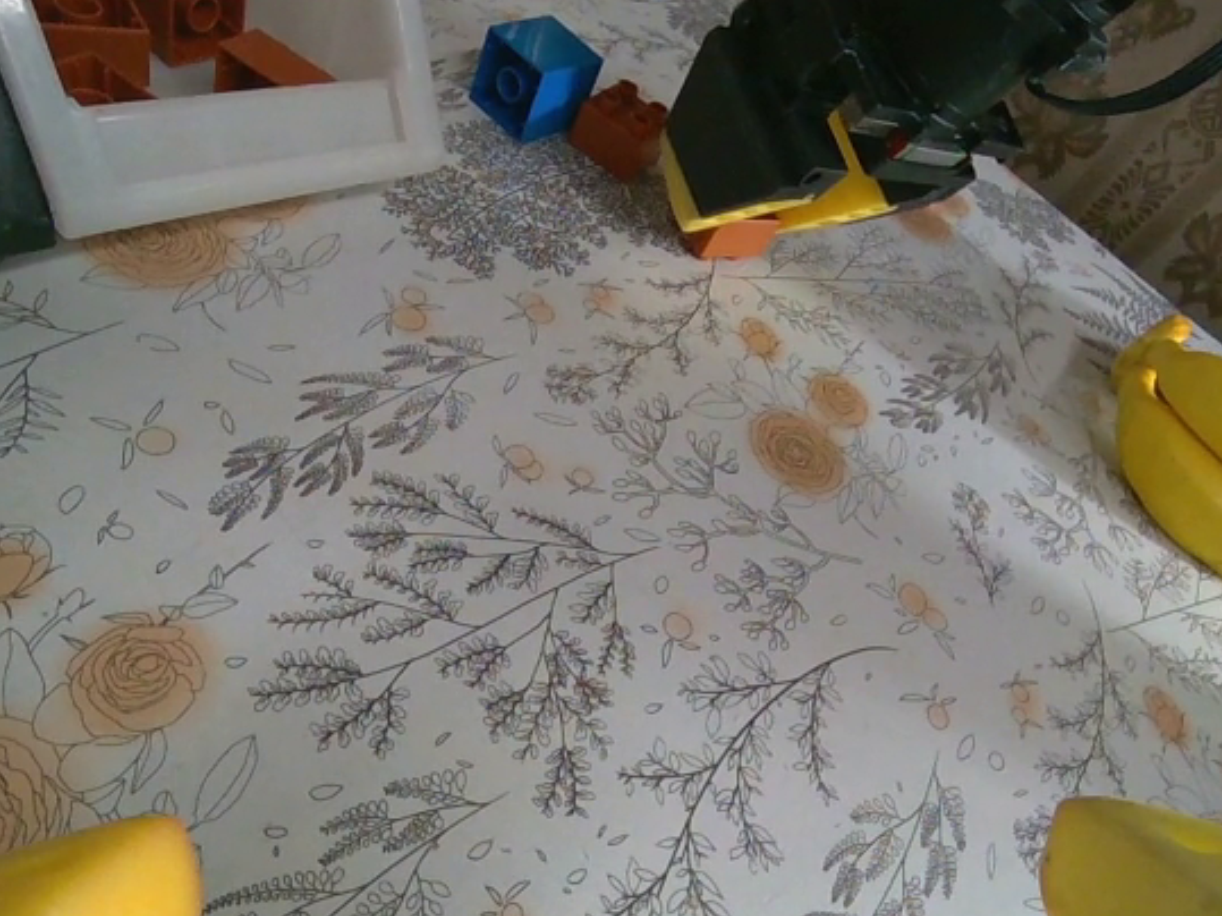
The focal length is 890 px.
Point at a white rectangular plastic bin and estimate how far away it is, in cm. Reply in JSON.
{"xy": [132, 164], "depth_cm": 22.3}
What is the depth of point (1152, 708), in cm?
31.3
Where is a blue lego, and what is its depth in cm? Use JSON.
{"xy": [536, 75], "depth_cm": 34.6}
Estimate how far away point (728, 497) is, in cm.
29.2
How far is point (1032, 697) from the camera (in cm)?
29.4
